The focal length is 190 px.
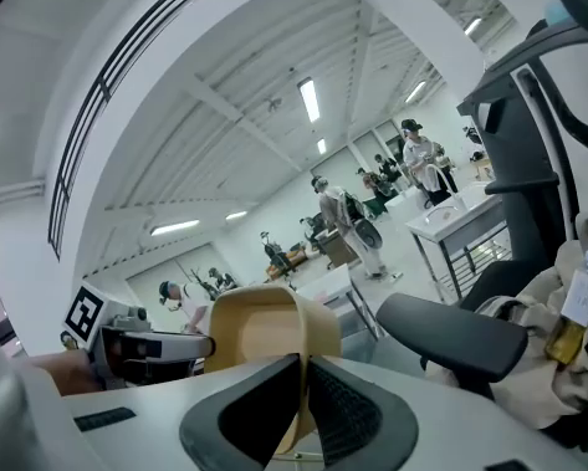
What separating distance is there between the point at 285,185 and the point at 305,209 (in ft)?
3.009

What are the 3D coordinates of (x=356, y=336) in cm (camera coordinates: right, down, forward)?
(46.2, 74.2, 123.0)

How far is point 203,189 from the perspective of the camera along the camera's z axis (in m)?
3.488

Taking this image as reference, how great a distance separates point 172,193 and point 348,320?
3128 millimetres

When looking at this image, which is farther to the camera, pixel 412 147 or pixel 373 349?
pixel 412 147

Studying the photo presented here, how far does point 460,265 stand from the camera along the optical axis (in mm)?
1432

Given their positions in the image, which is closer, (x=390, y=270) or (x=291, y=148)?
(x=390, y=270)

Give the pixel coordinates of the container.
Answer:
(260, 322)

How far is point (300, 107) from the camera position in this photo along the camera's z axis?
9.597 feet

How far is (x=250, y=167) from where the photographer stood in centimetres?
398.4

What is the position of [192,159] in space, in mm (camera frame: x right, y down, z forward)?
(-1421, -1091, 2467)

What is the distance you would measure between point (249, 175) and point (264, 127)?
5.350 feet

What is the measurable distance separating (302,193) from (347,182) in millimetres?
1387

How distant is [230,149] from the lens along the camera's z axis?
9.582 ft

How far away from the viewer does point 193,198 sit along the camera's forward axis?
11.532 ft

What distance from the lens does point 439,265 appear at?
5.636 ft

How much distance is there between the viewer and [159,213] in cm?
274.6

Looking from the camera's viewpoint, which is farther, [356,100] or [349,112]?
[349,112]
